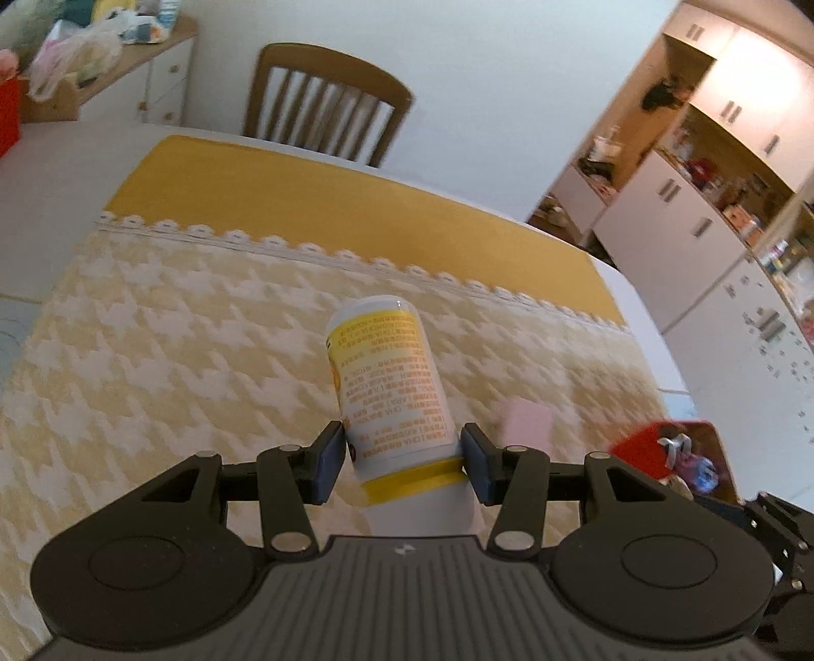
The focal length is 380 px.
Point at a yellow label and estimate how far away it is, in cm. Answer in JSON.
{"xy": [394, 409], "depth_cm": 13.0}
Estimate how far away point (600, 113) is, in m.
1.010
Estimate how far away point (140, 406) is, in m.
0.193
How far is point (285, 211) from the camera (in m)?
0.350
